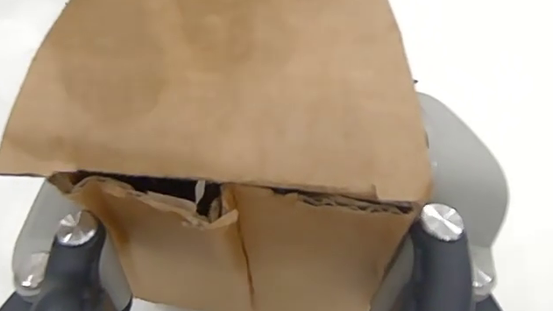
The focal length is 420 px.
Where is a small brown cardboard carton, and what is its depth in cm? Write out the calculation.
Pixel: (230, 113)
Edge pixels: (14, 109), (427, 155)
Size in the image = √((427 - 14)² + (155 - 109)²) = 416 px
Real size ≈ 8.1 cm
Depth = focal length · real size / size in the image = 420 · 8.1 / 416 = 8.2 cm
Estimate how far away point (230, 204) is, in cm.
7.8
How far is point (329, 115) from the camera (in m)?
0.082
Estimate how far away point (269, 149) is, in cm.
7.7
